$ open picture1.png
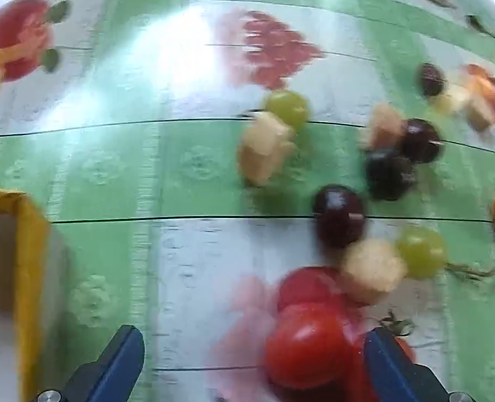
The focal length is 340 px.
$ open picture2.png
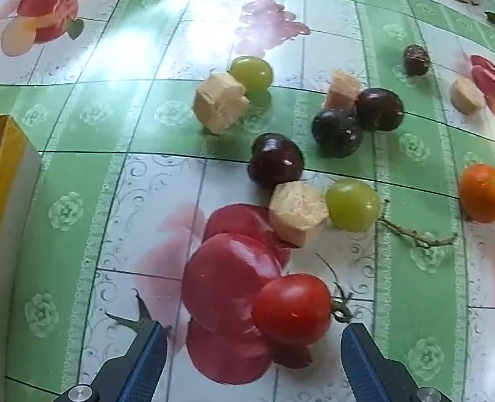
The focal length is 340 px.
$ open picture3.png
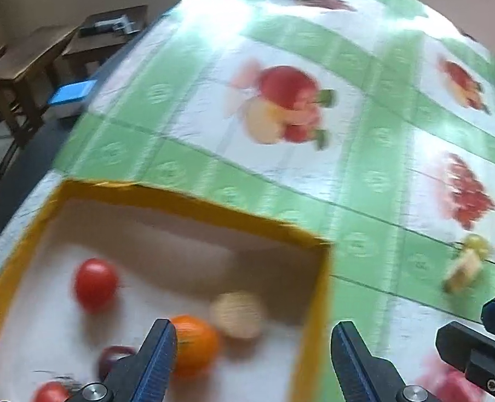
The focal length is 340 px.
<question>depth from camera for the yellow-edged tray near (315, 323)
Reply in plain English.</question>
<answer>Measured from the camera, the yellow-edged tray near (315, 323) is 16.7 cm away.</answer>
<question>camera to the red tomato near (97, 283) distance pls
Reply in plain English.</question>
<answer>The red tomato near (97, 283) lies at roughly 17.6 cm from the camera.</answer>
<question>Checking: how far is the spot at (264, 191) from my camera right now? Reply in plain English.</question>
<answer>From where the picture was taken, the spot at (264, 191) is about 25.6 cm away.</answer>
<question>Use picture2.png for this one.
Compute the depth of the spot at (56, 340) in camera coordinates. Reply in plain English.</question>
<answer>The distance from the camera to the spot at (56, 340) comes out to 14.1 cm.</answer>
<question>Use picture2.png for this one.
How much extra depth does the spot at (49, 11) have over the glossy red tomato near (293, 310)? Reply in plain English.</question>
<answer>The depth of the spot at (49, 11) minus the depth of the glossy red tomato near (293, 310) comes out to 9.3 cm.</answer>
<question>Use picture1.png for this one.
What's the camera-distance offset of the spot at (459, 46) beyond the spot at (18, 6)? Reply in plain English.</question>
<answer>The extra depth of the spot at (459, 46) over the spot at (18, 6) is 9.3 cm.</answer>
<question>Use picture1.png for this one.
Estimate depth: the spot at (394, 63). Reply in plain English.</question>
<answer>The spot at (394, 63) lies at roughly 23.2 cm from the camera.</answer>
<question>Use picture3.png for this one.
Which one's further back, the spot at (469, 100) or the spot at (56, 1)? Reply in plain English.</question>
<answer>When the spot at (469, 100) and the spot at (56, 1) are compared by camera distance, the farther is the spot at (56, 1).</answer>
